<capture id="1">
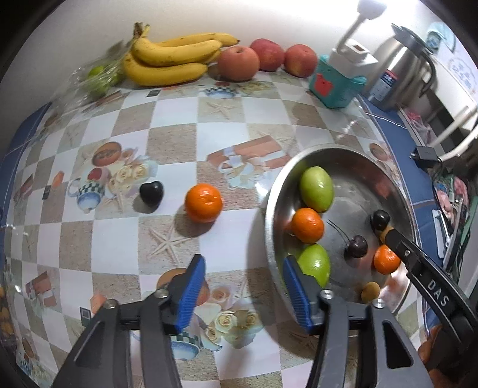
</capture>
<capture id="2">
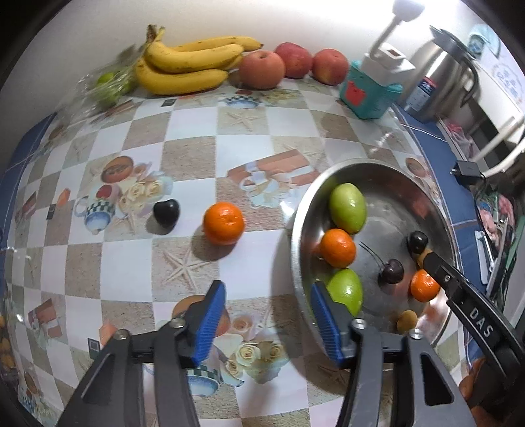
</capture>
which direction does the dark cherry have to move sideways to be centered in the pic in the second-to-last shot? Right
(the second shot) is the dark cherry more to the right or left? Left
